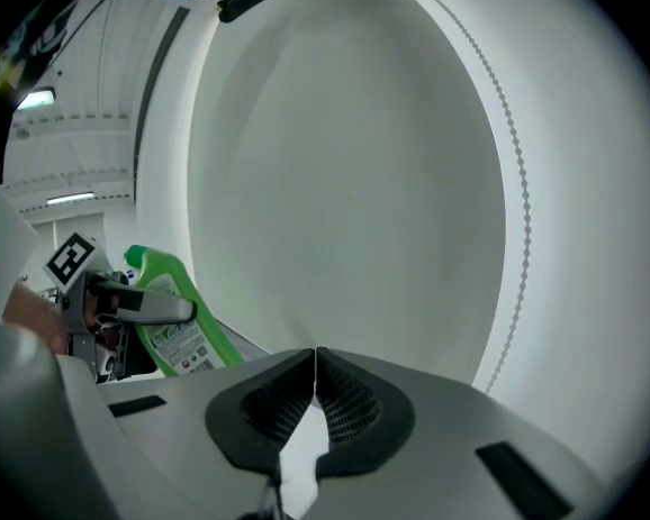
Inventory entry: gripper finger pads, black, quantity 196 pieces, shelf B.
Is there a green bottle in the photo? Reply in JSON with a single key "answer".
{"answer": "yes"}

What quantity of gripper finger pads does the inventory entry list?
The entry lists 196 pieces.

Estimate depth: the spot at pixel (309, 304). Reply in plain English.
261 mm.

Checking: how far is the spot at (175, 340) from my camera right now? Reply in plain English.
Looks like 130 mm.

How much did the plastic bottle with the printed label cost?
The photo can't show what the bottle cost, so I can't tell.

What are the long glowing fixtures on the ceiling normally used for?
They are normally used to light up the room.

